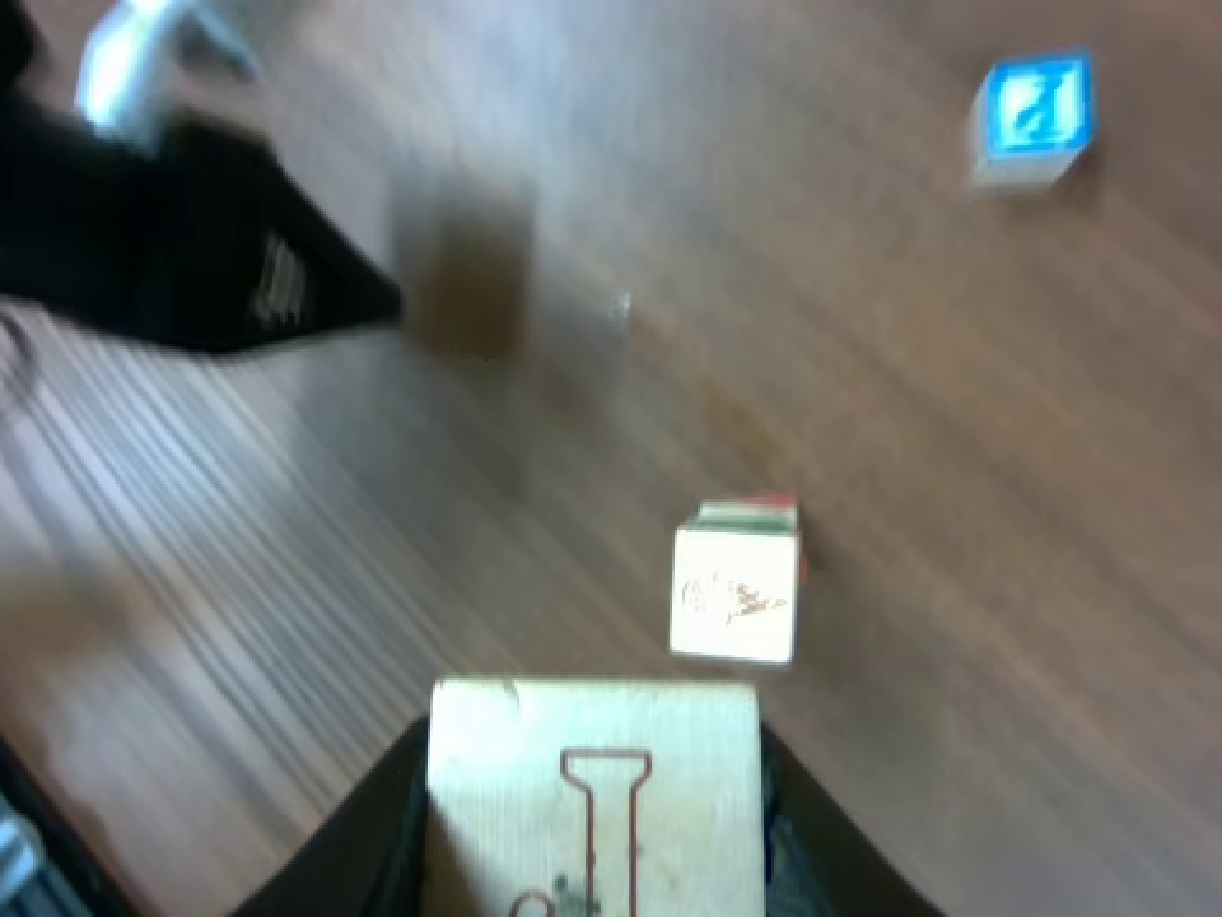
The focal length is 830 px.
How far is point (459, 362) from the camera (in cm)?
34.8
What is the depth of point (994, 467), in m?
0.296
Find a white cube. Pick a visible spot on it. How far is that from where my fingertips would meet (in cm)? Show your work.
Where the fingertips would meet: at (593, 760), depth ≈ 9.5 cm
White cube: at (1037, 98), depth ≈ 26.7 cm
Ahead = object depth − fingertip depth = 26.7 − 9.5 = 17.2 cm
Right of the fingertips ≈ 14.5 cm
Down from the fingertips ≈ -15.2 cm
Straight-line distance = √(ahead² + right² + down²) = √(17.2² + 14.5² + (-15.2)²) = 27.2 cm
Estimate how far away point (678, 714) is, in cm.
7.8
